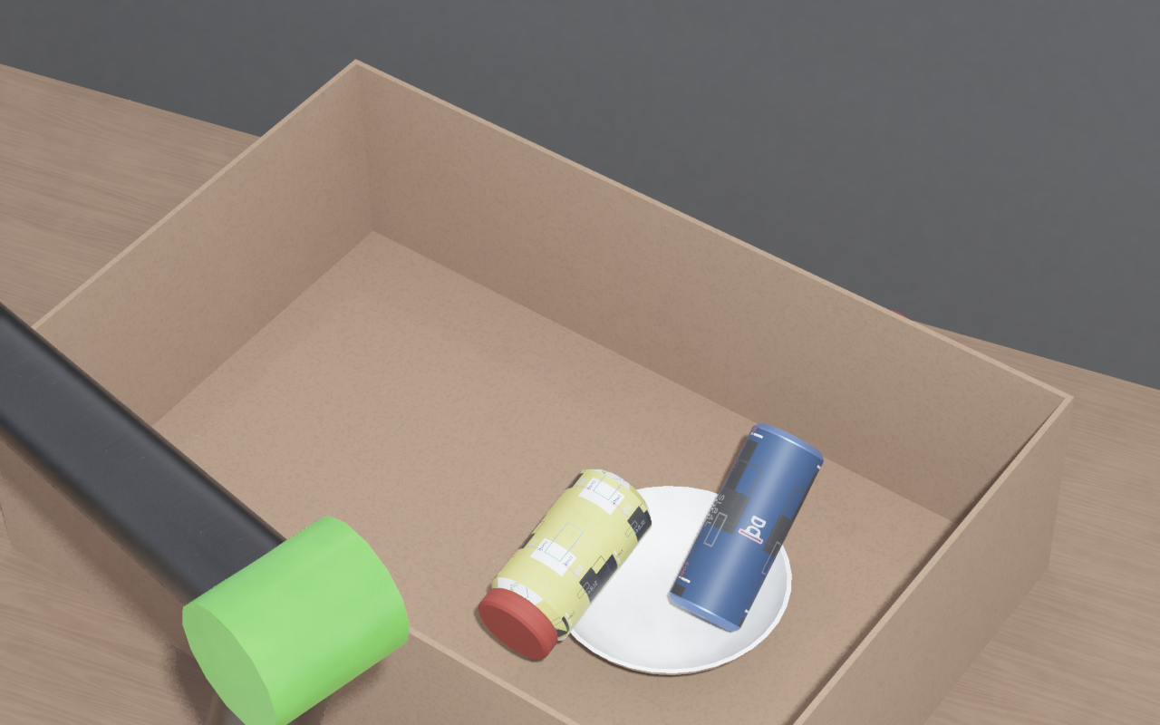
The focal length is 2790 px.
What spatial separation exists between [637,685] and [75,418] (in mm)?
537

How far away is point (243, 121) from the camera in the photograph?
8.697 feet

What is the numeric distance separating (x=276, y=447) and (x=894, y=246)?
65.5cm

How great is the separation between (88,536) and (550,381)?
37.3cm

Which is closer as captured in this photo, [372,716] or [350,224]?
[372,716]

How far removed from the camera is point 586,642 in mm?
1829

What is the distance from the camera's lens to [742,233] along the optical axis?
2.476 metres

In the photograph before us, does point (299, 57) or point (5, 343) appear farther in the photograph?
point (299, 57)

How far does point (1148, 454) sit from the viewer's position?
1989mm

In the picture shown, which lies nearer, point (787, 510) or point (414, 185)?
point (787, 510)

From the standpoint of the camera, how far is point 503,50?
244.5cm

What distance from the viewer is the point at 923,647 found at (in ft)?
5.750

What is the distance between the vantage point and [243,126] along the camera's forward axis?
265.5cm

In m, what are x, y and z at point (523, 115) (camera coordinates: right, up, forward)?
(-0.051, 0.221, 2.489)

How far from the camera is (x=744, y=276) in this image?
6.304ft

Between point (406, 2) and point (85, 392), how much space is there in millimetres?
1048

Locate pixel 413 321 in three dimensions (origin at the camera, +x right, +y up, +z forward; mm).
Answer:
(-125, 31, 2096)
